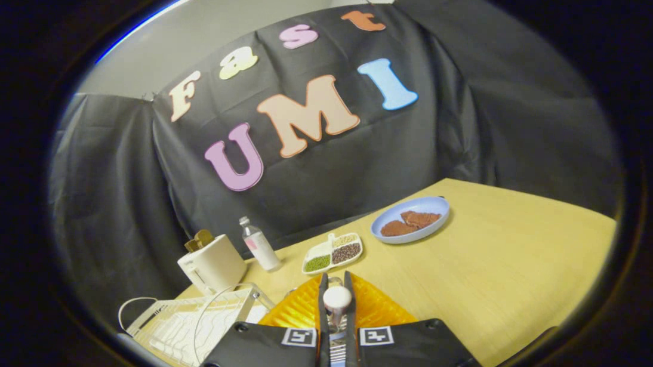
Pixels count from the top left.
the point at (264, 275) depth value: 0.501 m
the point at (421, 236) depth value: 0.348 m
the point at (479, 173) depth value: 0.651 m
